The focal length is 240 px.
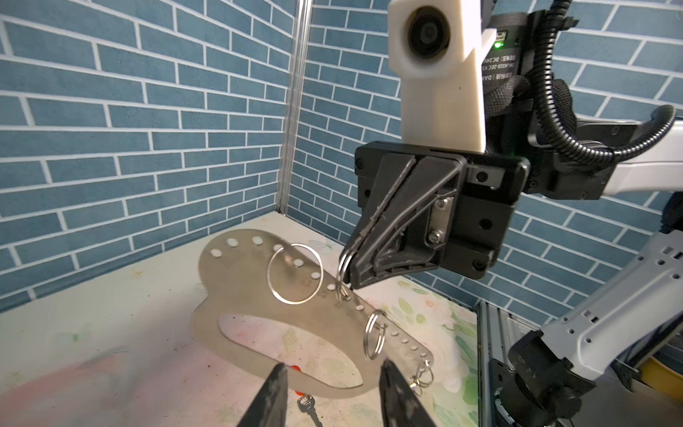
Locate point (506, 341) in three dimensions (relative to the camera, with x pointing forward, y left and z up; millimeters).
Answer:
(570, -417, -240)

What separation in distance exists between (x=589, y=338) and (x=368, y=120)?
621mm

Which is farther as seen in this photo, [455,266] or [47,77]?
[47,77]

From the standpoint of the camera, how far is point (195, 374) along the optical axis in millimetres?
365

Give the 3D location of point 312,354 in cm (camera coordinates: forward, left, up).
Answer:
(43.3, 3.5, -20.4)

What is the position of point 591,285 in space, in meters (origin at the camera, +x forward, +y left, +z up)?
(0.554, -0.603, -0.111)

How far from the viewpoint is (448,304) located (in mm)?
648

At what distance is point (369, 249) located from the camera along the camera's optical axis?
0.333ft

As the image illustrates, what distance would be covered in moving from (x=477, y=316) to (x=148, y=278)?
79.7 cm

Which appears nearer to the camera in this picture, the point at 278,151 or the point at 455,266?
the point at 455,266

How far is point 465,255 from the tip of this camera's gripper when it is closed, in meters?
0.099

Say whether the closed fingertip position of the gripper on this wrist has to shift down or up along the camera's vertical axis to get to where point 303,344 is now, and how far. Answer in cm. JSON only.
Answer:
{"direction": "down", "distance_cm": 14.2}

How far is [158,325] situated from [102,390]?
108mm

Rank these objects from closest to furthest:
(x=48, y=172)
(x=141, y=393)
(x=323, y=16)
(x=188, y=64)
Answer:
(x=141, y=393) < (x=48, y=172) < (x=188, y=64) < (x=323, y=16)

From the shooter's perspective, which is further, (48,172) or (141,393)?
(48,172)

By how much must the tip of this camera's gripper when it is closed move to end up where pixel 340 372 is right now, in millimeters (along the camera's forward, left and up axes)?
(323, -15, -174)

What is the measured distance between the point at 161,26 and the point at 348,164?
51.1cm

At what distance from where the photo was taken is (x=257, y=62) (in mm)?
628

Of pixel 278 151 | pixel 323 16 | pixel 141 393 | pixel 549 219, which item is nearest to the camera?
pixel 141 393

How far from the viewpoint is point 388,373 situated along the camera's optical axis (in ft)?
0.275

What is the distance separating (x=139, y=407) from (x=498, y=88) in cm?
50.1

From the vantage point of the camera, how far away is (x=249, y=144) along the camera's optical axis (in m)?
0.709

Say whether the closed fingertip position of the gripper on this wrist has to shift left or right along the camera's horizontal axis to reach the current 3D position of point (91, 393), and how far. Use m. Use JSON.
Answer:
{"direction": "left", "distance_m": 0.319}

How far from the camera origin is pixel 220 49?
53.6cm

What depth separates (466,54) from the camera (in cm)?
9.7

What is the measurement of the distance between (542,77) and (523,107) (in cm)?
1.9

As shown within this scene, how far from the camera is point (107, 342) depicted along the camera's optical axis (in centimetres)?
37.5
